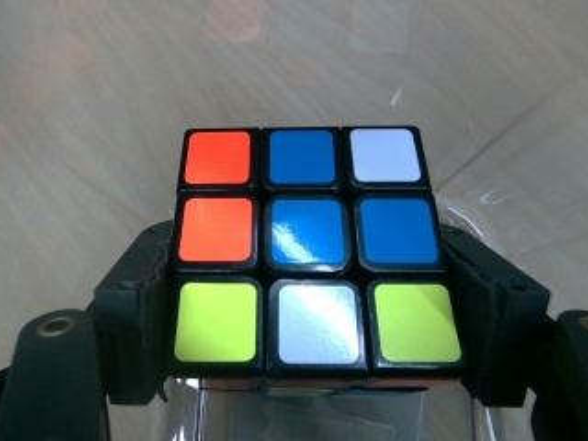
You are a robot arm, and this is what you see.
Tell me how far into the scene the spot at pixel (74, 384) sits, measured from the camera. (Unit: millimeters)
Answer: Looking through the camera, the spot at pixel (74, 384) is about 50 mm away.
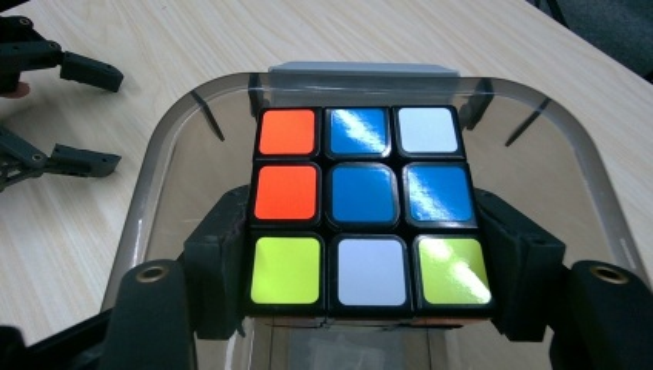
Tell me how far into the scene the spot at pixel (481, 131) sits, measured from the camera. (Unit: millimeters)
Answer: Looking through the camera, the spot at pixel (481, 131) is about 147 mm away.
